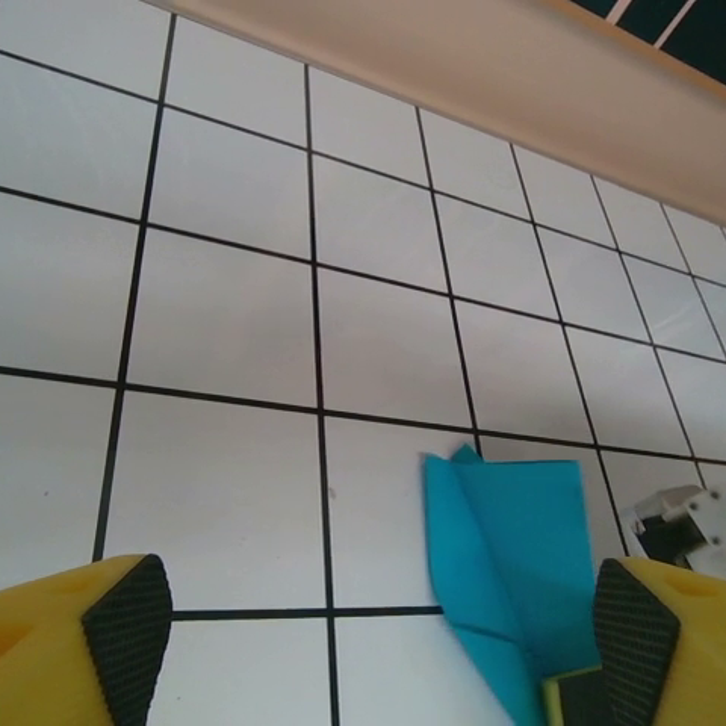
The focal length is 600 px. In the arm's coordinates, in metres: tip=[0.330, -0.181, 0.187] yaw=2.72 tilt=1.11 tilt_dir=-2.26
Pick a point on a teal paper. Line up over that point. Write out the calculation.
Teal paper: at (513, 570)
Where the gripper would land: (162, 687)
Error right in the picture ≈ 0.170 m
Error up in the picture ≈ 0.063 m
Picture right, in the arm's axes = (cos(yaw), sin(yaw)) = (cos(2.72), sin(2.72)) = (-0.912, 0.409)
Picture up, in the arm's axes = (-sin(yaw), cos(yaw)) = (-0.409, -0.912)
Move = error right × picture right + error up × picture up = 0.170 × (-0.912, 0.409) + 0.063 × (-0.409, -0.912) = (-0.181, 0.012) m
New position = tip + move = (0.330, -0.181) + (-0.181, 0.012) = (0.149, -0.169) m
Distance to move = √((-0.181)² + 0.012²) = 0.181 m
Lined up already (within 0.02 m)? 0.181 ≥ 0.02, so no
